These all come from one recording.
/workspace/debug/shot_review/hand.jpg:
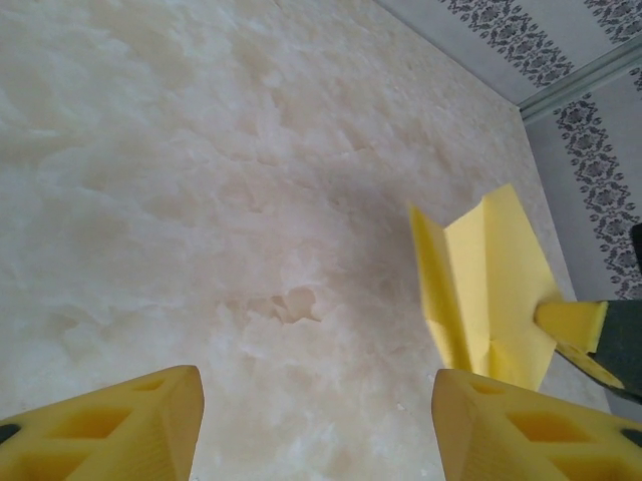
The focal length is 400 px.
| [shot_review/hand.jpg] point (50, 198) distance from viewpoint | 21.3 cm. |
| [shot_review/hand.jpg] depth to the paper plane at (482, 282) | 27.1 cm. |
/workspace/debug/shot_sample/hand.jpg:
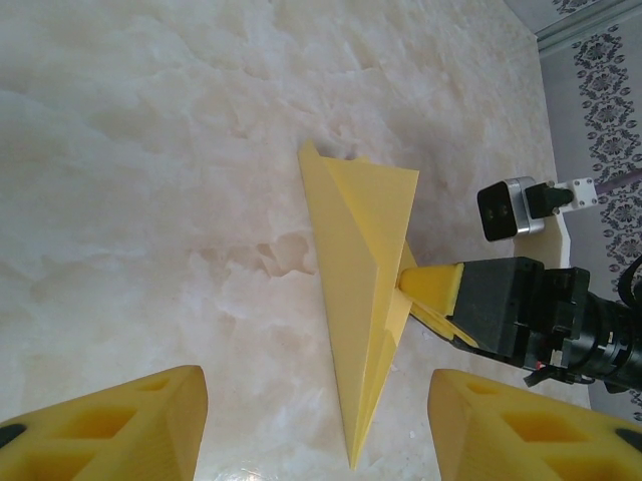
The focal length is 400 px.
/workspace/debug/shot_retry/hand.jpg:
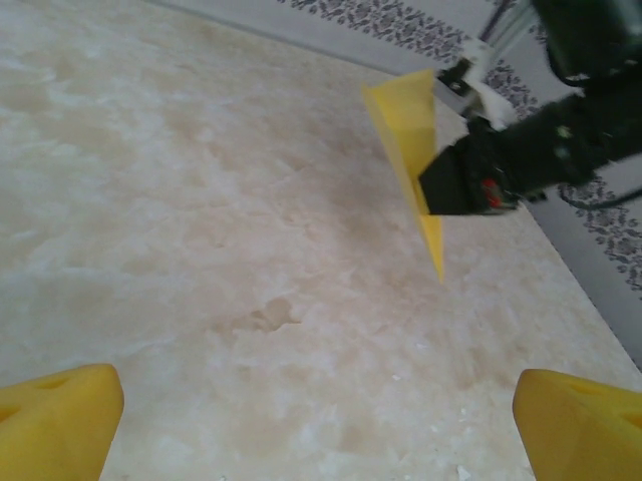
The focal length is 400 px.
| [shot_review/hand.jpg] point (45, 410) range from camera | 7.0 cm. |
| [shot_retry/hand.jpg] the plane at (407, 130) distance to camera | 35.0 cm. |
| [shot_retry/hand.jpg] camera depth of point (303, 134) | 49.9 cm. |
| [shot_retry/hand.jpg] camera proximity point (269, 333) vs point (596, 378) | Point (269, 333). |
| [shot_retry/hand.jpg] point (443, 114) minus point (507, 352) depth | 31.1 cm. |
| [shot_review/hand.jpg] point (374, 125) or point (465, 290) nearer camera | Point (465, 290). |
